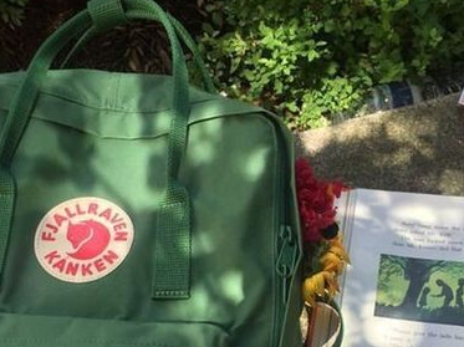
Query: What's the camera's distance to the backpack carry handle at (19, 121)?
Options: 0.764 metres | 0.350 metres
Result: 0.764 metres
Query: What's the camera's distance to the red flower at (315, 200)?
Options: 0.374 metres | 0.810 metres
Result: 0.810 metres
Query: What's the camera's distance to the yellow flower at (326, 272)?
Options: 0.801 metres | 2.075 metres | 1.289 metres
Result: 0.801 metres
